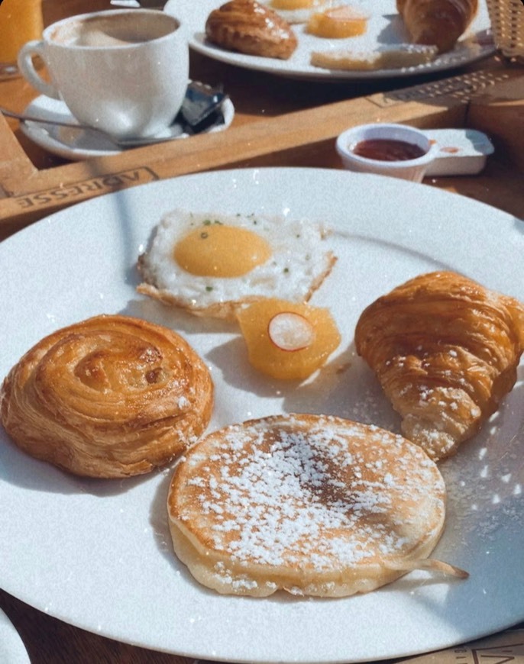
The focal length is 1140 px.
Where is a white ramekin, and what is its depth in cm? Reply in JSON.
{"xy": [386, 166], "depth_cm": 63.0}
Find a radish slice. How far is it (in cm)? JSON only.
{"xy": [290, 331], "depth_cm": 53.5}
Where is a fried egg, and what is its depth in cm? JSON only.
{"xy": [233, 261], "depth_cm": 57.7}
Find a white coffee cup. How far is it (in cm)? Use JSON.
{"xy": [114, 69], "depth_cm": 65.3}
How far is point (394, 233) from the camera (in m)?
0.599
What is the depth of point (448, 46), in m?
0.784
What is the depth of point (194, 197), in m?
0.618
